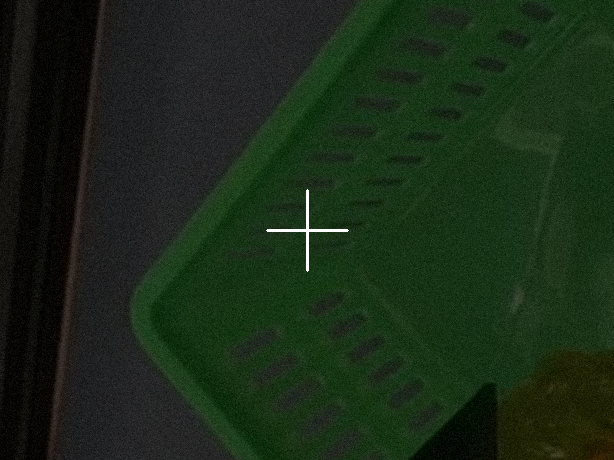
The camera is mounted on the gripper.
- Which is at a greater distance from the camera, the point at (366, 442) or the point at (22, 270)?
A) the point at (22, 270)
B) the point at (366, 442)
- A
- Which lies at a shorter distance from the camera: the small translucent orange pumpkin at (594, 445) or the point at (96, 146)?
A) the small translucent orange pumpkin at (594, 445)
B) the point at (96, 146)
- A
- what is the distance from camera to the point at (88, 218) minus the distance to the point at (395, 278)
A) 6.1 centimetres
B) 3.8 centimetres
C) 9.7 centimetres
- A
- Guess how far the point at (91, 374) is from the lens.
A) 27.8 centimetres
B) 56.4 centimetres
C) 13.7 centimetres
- A
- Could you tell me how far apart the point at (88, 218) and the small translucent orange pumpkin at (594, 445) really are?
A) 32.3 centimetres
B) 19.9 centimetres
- B
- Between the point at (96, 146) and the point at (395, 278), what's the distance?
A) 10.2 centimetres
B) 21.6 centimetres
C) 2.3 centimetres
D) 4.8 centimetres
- A
